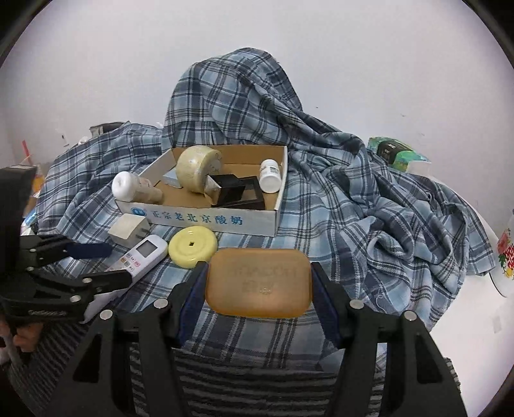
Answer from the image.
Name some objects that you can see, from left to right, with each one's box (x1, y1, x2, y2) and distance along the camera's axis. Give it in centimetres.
1. blue plaid cloth: [36, 48, 494, 370], 16.3 cm
2. white remote control: [81, 235, 168, 323], 18.6 cm
3. small white box: [108, 213, 150, 249], 22.1 cm
4. white plastic bottle: [111, 171, 163, 203], 21.4 cm
5. small white box: [162, 166, 182, 188], 32.3 cm
6. yellow round container: [168, 226, 218, 268], 21.8 cm
7. tape roll: [176, 145, 222, 193], 26.1 cm
8. black small box: [210, 174, 245, 207], 24.2 cm
9. white plastic bottle: [259, 159, 281, 193], 27.9 cm
10. green tissue pack: [367, 137, 429, 172], 30.3 cm

